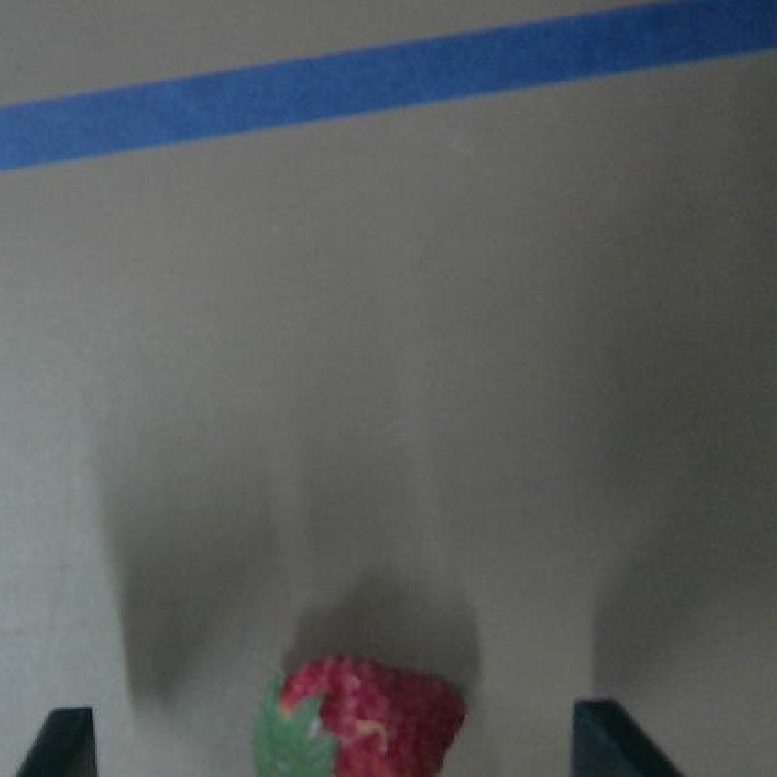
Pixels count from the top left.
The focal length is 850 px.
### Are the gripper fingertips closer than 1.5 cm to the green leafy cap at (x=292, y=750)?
No.

